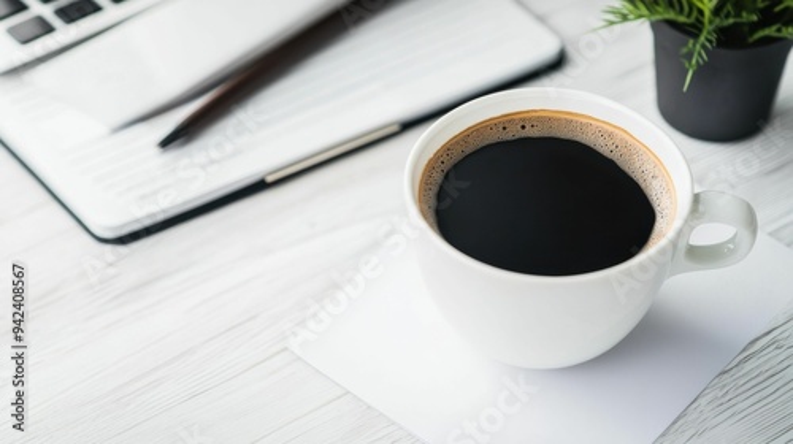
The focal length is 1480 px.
the black coffee @ x=546, y=194 camera range: 19.0 inches
the cup rim @ x=568, y=94 z-depth: 19.0 inches
distance camera to the white coffee cup @ x=578, y=297: 17.2 inches
the cup handle @ x=722, y=249–the cup rim @ x=568, y=94 distance: 2.8 inches
the spot at x=216, y=310 observed depth: 20.4 inches
